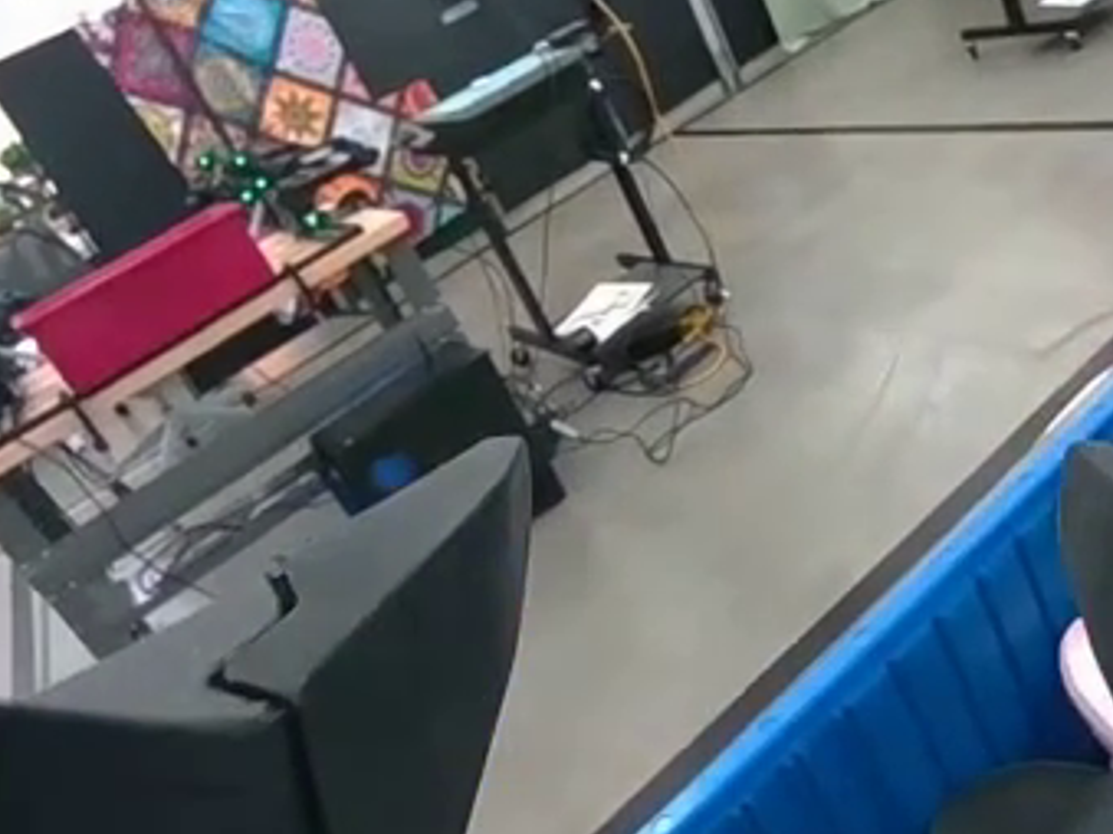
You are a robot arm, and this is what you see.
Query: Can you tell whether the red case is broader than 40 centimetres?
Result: No.
